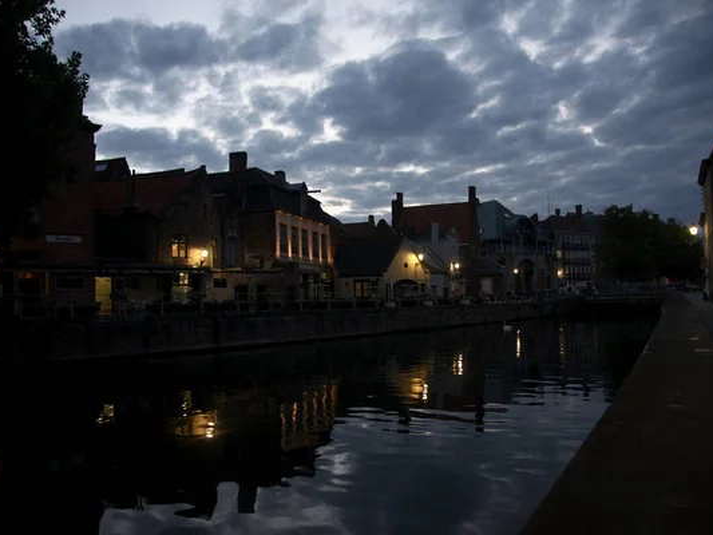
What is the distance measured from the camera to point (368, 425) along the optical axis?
14100 millimetres

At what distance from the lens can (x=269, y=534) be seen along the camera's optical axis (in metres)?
7.88

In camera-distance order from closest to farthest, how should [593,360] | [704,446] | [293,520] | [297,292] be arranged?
[704,446] < [293,520] < [593,360] < [297,292]

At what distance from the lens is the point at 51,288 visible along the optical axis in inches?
1315

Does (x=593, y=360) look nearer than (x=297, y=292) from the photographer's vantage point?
Yes

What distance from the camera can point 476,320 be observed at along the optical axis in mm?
58733

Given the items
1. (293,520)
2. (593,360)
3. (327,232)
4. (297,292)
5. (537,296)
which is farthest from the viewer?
(537,296)

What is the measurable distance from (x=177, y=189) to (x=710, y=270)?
4454cm

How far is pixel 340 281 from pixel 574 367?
1383 inches

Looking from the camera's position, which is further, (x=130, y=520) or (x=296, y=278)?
(x=296, y=278)

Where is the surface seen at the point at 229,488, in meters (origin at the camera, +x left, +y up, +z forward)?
(1.92, -3.35, 9.68)

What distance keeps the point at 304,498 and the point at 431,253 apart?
6207 cm

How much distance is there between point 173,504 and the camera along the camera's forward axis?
909 cm

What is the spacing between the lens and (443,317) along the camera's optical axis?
175ft

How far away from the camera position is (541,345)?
1433 inches

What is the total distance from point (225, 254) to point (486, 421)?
115 feet

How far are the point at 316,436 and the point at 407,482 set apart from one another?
12.5ft

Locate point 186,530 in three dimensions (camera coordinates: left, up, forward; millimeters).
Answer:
(2168, -3354, 8165)

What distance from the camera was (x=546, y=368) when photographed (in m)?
25.0

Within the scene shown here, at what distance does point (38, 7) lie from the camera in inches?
727

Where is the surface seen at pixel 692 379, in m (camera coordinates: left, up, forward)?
(-5.85, -1.94, 11.07)

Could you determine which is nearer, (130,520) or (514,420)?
(130,520)

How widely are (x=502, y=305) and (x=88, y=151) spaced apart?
1659 inches
